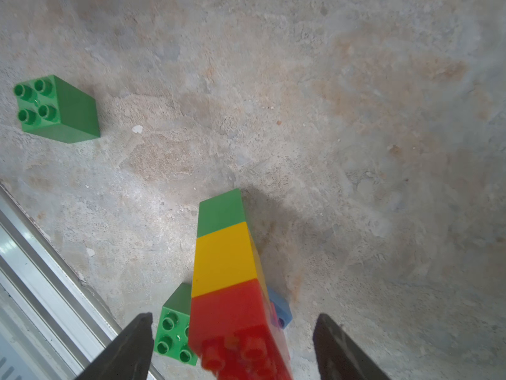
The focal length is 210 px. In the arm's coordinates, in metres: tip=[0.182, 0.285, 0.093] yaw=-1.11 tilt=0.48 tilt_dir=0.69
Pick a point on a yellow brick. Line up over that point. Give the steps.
Yellow brick: at (226, 263)
Where the gripper would land: (233, 321)
Error right in the image ≈ -0.005 m
Error up in the image ≈ 0.021 m
Image right, in the arm's axes = (cos(yaw), sin(yaw)) = (cos(-1.11), sin(-1.11)) = (0.445, -0.896)
Image up, in the arm's axes = (-sin(yaw), cos(yaw)) = (0.896, 0.445)
Move = error right × image right + error up × image up = -0.005 × (0.445, -0.896) + 0.021 × (0.896, 0.445) = (0.017, 0.014) m
New position = tip + move = (0.182, 0.285) + (0.017, 0.014) = (0.199, 0.299) m
Distance to move = √(0.017² + 0.014²) = 0.022 m
Already lined up (within 0.02 m)? 0.022 ≥ 0.02, so no
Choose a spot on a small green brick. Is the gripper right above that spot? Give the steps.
Small green brick: at (222, 210)
Where the gripper would land: (233, 321)
Error right in the image ≈ -0.014 m
Error up in the image ≈ 0.044 m
Image right, in the arm's axes = (cos(yaw), sin(yaw)) = (cos(-1.11), sin(-1.11)) = (0.445, -0.896)
Image up, in the arm's axes = (-sin(yaw), cos(yaw)) = (0.896, 0.445)
Move = error right × image right + error up × image up = -0.014 × (0.445, -0.896) + 0.044 × (0.896, 0.445) = (0.033, 0.032) m
New position = tip + move = (0.182, 0.285) + (0.033, 0.032) = (0.215, 0.317) m
Distance to move = √(0.033² + 0.032²) = 0.046 m
Lined up (within 0.02 m)? 0.046 ≥ 0.02, so no
